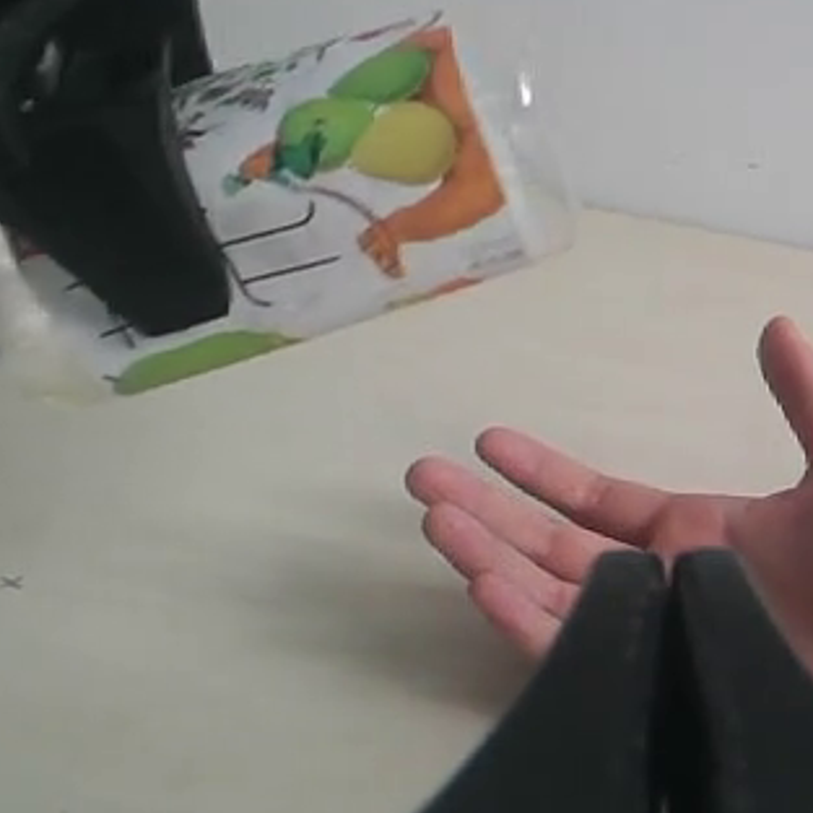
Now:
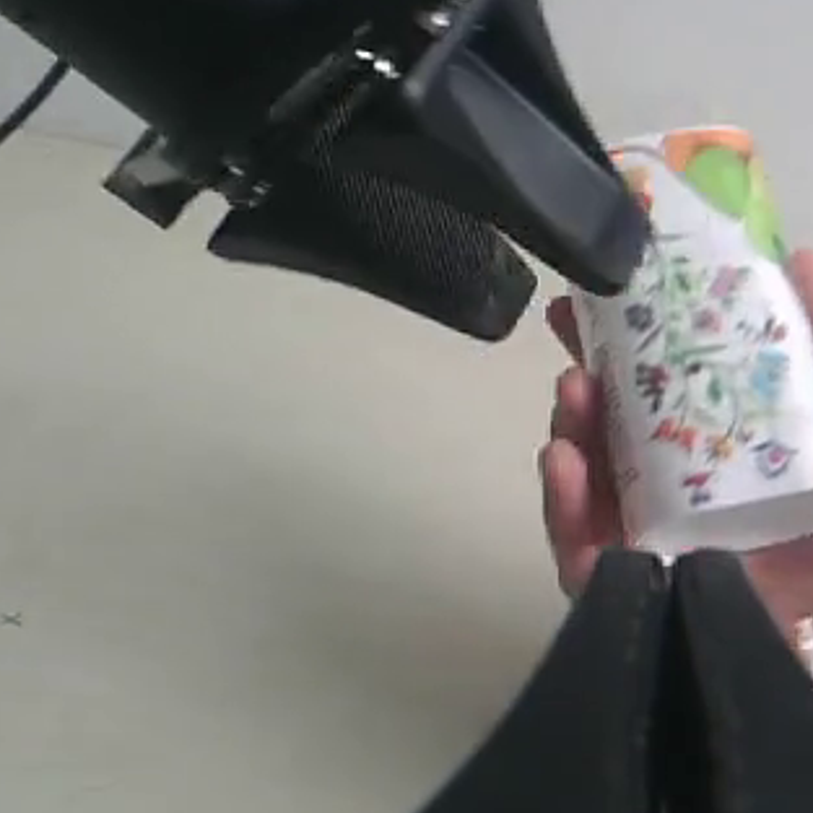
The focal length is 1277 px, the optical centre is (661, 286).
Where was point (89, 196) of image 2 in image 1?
hidden
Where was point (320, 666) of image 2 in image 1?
[314, 631]
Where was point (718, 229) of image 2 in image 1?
moved
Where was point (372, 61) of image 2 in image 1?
moved
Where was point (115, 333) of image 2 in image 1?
hidden
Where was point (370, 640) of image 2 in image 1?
[363, 606]
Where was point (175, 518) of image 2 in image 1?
[169, 487]
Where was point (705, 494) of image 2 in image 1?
moved
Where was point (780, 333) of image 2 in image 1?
moved
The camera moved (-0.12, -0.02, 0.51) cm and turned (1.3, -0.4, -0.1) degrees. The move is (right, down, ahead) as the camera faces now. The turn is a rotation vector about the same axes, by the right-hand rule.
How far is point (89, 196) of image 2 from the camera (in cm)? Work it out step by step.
In image 1: hidden, so can't triangulate
Estimated depth ≈ 72.8 cm
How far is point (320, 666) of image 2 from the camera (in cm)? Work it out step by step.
In image 1: (314, 631)
Lens distortion: small
With the camera's turn undone = (314, 631) rotated by (-1.3, 0.4, 0.1) degrees = (321, 661)
Shift in y = 661 - 666 = -5 px, too small to triangulate
Estimated depth ≈ 42.7 cm
